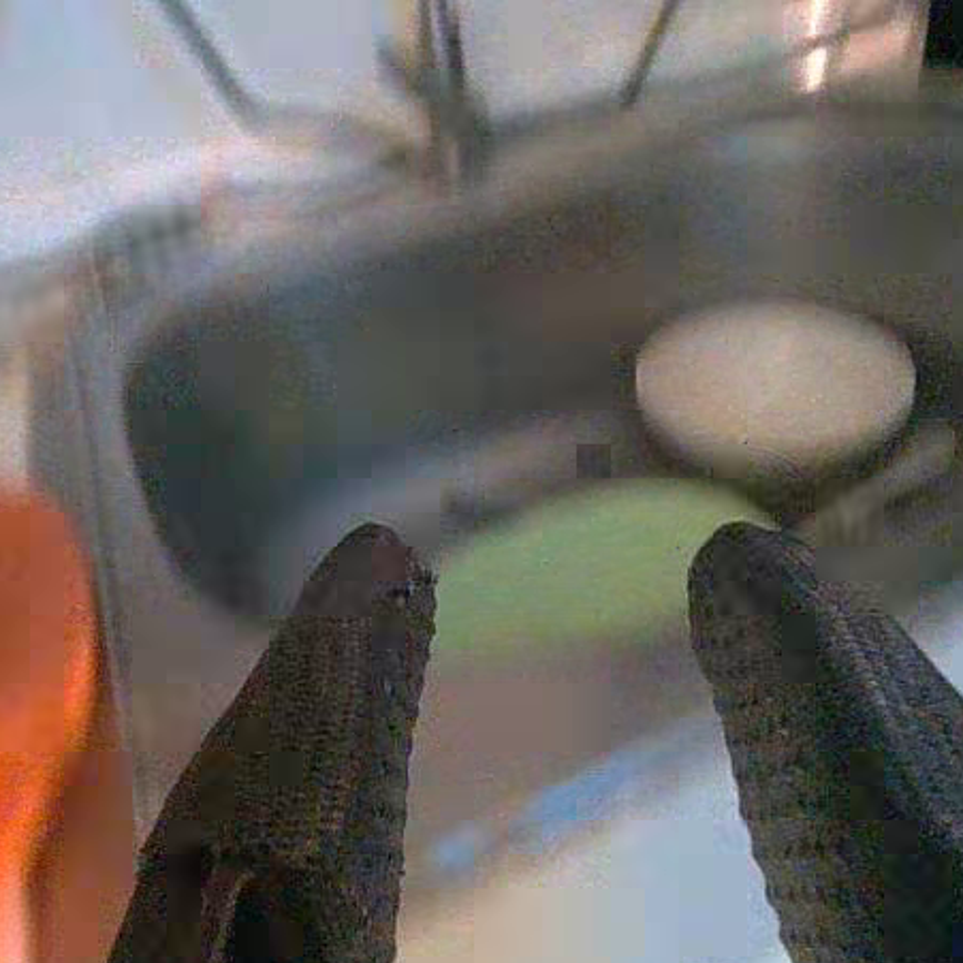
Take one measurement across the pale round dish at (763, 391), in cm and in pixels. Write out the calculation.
Actual size ~ 16.7 cm
Edge pixels: (637, 391), (914, 391)
Size in pixels = 914 - 637 = 277 px
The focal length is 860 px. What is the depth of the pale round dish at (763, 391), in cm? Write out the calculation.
Distance from the camera = focal length * actual size / size in pixels = 860 * 16.7 / 277 = 51.8 cm
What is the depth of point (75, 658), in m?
0.194
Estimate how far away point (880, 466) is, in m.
0.483
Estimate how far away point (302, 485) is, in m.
0.509
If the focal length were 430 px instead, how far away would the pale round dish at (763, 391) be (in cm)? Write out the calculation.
Distance from the camera = focal length * actual size / size in pixels = 430 * 16.7 / 277 = 25.9 cm
